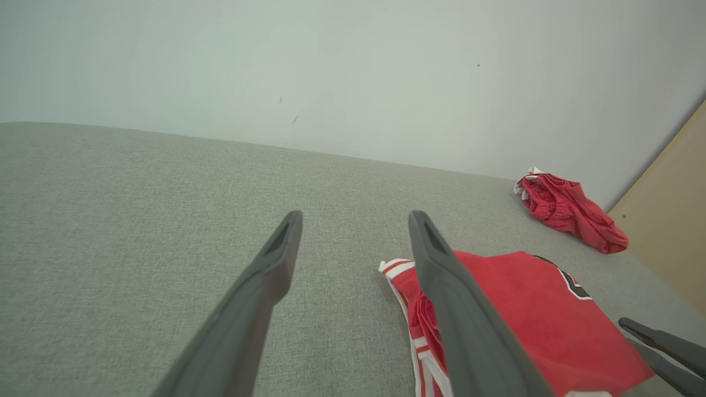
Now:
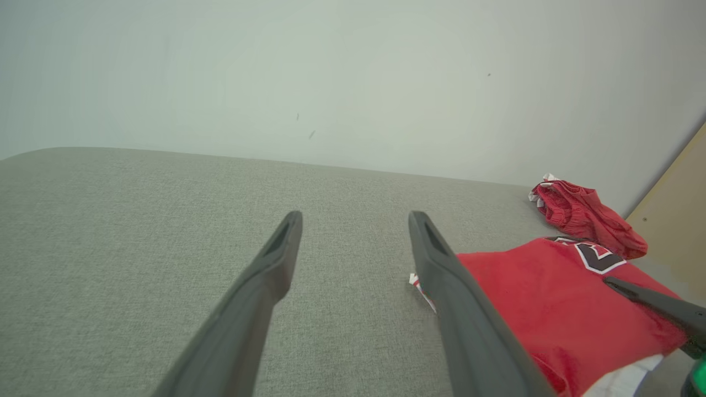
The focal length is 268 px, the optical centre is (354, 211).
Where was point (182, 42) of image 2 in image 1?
[157, 13]
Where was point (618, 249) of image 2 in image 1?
[600, 243]
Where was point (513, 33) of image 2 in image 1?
[505, 22]
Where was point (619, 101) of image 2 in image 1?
[605, 98]
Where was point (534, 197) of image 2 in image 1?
[519, 190]
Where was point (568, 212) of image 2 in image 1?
[552, 204]
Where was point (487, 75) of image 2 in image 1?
[478, 64]
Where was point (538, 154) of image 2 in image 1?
[524, 148]
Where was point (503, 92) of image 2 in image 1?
[493, 83]
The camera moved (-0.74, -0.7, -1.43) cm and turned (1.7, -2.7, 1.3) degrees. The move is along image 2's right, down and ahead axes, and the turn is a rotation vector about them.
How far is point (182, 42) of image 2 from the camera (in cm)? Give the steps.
Same point in image 1: (157, 13)
Lens distortion: too large to triangulate
Depth ~ 42.0 cm
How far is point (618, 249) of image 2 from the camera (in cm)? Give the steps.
Same point in image 1: (600, 243)
Lens distortion: too large to triangulate
Depth ~ 39.4 cm
